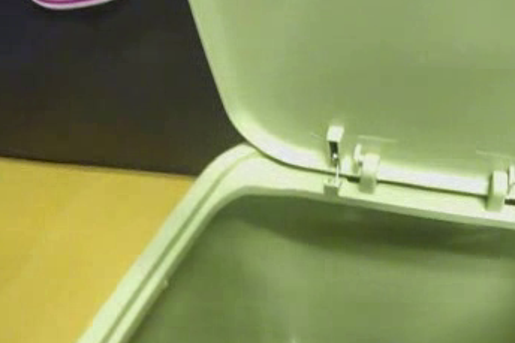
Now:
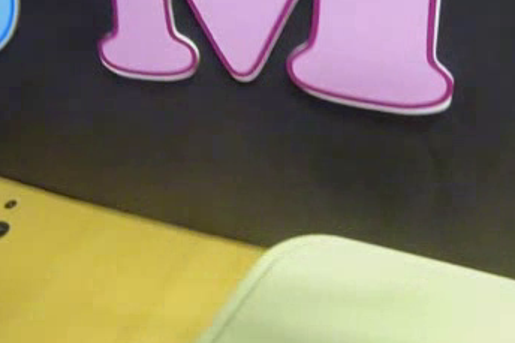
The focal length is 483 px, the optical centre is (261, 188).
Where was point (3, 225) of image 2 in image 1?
out of view
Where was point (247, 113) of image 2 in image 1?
hidden
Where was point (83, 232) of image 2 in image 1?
[61, 198]
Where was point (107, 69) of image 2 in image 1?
[37, 5]
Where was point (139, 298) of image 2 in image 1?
[126, 259]
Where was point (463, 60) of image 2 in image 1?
out of view
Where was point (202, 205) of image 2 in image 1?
[178, 147]
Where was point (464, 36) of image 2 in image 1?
out of view
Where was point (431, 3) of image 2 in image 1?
out of view
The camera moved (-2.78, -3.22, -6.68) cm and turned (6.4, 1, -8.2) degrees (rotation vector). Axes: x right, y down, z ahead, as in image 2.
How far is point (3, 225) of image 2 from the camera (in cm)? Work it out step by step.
Same point in image 1: out of view, so can't triangulate
Depth by eye ~ 72.7 cm
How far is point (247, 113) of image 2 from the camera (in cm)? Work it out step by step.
Same point in image 1: hidden, so can't triangulate
Depth by eye ~ 46.9 cm
